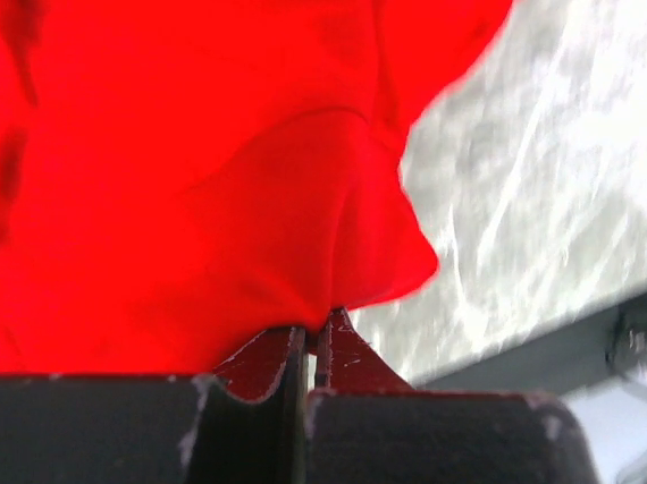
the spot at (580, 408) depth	46.8 centimetres
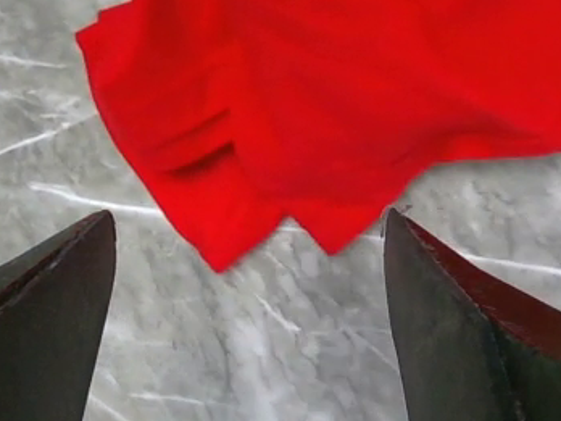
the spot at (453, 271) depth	10.8 centimetres
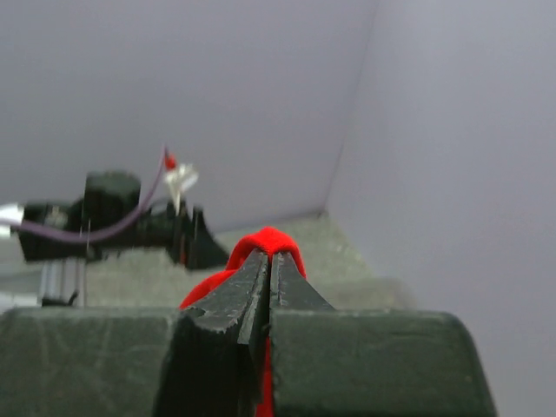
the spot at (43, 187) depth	73.3 centimetres
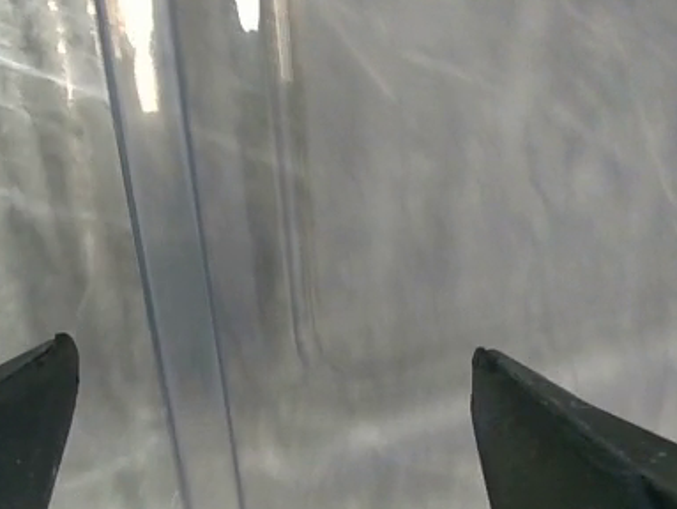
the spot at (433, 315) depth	28.1 centimetres
